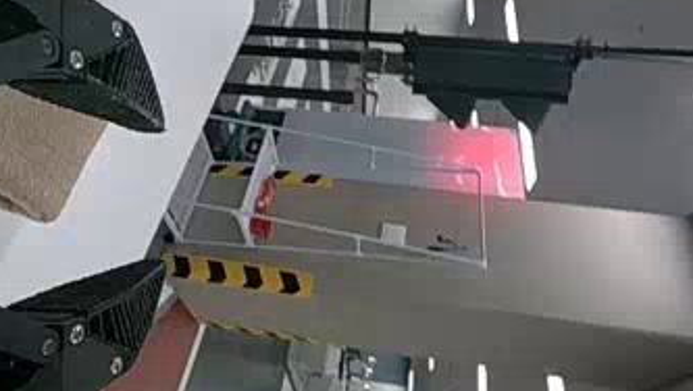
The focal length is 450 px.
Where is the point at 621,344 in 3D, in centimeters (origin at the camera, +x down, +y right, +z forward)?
(70.1, 128.8, 217.4)

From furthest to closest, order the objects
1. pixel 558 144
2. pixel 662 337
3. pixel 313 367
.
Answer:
pixel 313 367, pixel 558 144, pixel 662 337

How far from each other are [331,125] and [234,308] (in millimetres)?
1247

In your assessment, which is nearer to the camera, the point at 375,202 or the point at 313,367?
the point at 375,202

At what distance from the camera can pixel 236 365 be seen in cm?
401.5

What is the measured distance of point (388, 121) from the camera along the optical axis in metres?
2.859

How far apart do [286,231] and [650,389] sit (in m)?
2.186

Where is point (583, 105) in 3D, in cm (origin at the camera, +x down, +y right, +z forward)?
(-79.1, 206.4, 402.3)

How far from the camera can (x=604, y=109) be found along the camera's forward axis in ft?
11.932

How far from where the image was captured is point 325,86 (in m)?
7.028

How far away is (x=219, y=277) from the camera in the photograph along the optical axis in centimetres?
226.4

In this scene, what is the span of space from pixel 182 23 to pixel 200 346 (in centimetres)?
296.2

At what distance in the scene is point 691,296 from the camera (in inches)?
84.27

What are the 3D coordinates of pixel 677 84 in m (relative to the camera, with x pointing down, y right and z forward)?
(-0.663, 1.963, 2.758)

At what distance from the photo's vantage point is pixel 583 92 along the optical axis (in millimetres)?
4064

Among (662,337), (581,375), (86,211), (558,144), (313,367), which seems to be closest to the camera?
(86,211)

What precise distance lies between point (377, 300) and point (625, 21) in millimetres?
3100

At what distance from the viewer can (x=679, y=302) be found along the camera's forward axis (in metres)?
2.124

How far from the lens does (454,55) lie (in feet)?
6.834

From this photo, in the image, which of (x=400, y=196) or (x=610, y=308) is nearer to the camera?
(x=610, y=308)

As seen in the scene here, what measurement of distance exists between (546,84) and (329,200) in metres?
1.204

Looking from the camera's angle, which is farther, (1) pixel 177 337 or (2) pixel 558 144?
(2) pixel 558 144

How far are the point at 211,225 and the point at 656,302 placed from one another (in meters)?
2.184
